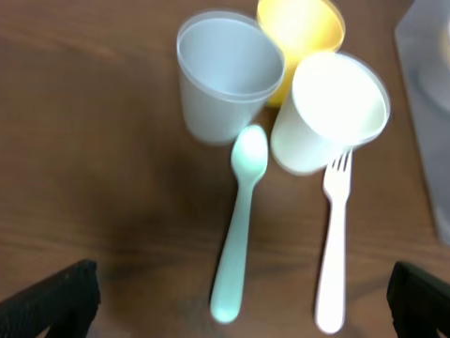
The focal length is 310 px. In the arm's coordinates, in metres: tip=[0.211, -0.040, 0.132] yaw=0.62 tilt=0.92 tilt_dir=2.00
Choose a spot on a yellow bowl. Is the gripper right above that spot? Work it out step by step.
Yellow bowl: at (303, 23)
Where the gripper would land: (189, 297)
Gap right in the picture ≈ 0.079 m
Gap up in the picture ≈ 0.229 m
Picture right, in the arm's axes = (cos(yaw), sin(yaw)) = (cos(0.62), sin(0.62)) = (0.814, 0.581)
Picture up, in the arm's axes = (-sin(yaw), cos(yaw)) = (-0.581, 0.814)
Move = gap right × picture right + gap up × picture up = 0.079 × (0.814, 0.581) + 0.229 × (-0.581, 0.814) = (-0.069, 0.232) m
New position = tip + move = (0.211, -0.040) + (-0.069, 0.232) = (0.142, 0.192) m
Length of the move = √((-0.069)² + 0.232²) = 0.242 m
Lined up (within 0.02 m)? 0.242 ≥ 0.02, so no
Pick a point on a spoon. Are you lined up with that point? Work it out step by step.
Spoon: at (250, 148)
Where the gripper would land: (189, 297)
Gap right in the picture ≈ 0.044 m
Gap up in the picture ≈ 0.123 m
Picture right, in the arm's axes = (cos(yaw), sin(yaw)) = (cos(0.62), sin(0.62)) = (0.814, 0.581)
Picture up, in the arm's axes = (-sin(yaw), cos(yaw)) = (-0.581, 0.814)
Move = gap right × picture right + gap up × picture up = 0.044 × (0.814, 0.581) + 0.123 × (-0.581, 0.814) = (-0.036, 0.126) m
New position = tip + move = (0.211, -0.040) + (-0.036, 0.126) = (0.175, 0.086) m
Length of the move = √((-0.036)² + 0.126²) = 0.131 m
Lined up (within 0.02 m)? 0.131 ≥ 0.02, so no
